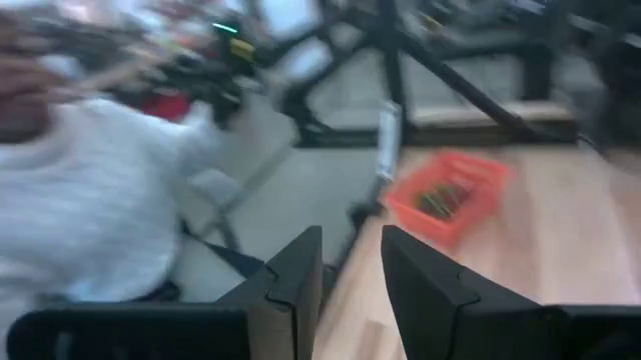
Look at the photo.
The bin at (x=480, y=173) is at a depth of 19.5 in.
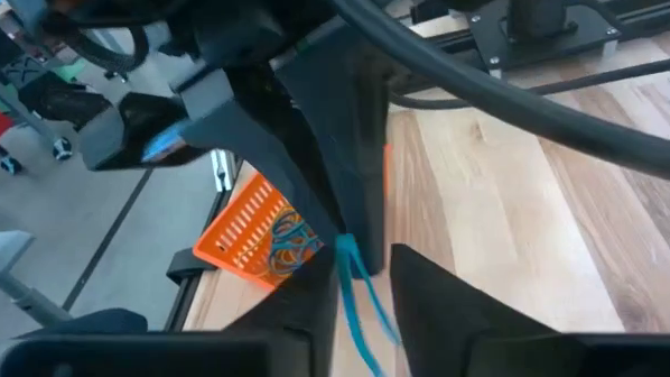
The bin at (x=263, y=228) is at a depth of 13.4 in.
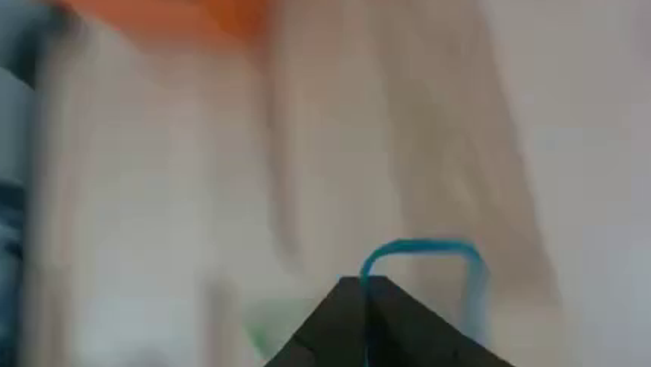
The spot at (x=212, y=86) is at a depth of 9.1 in.
